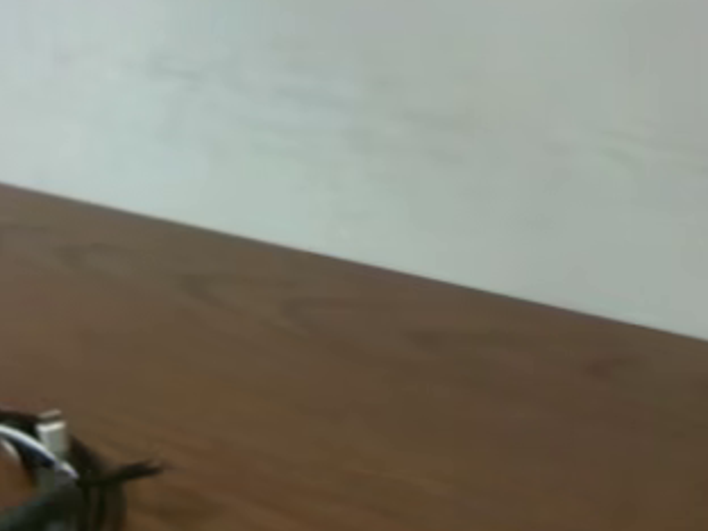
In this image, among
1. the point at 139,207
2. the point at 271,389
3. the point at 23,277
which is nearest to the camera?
the point at 271,389

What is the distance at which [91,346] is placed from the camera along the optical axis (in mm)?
521

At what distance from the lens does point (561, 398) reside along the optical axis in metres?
0.496

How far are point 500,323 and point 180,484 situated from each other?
0.291 metres

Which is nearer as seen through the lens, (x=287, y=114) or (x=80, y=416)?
(x=80, y=416)

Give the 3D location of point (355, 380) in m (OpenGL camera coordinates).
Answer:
(0.002, -0.078, -0.502)

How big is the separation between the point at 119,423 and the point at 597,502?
0.919 ft

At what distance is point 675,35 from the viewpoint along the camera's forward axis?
1.720 ft

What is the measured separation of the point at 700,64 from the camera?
1.720ft

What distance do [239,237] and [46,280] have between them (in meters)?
0.173

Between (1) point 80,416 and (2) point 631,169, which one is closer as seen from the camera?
(1) point 80,416

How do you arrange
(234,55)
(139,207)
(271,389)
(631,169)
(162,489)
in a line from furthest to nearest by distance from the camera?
(139,207), (234,55), (631,169), (271,389), (162,489)

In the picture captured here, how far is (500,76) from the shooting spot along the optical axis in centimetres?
57.9

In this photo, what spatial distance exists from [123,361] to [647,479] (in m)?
0.344

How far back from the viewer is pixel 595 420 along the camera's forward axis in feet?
1.549

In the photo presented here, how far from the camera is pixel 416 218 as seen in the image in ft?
2.118

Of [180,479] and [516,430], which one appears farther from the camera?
[516,430]

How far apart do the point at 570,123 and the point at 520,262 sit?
12.5cm

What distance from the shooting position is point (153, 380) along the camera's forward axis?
488 mm

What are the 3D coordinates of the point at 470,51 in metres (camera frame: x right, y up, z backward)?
(0.093, 0.169, -0.580)

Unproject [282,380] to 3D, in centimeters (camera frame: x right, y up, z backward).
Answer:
(-4.6, -7.6, -49.7)

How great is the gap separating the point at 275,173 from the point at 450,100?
6.88 inches

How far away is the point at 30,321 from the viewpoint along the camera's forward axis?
1.787ft
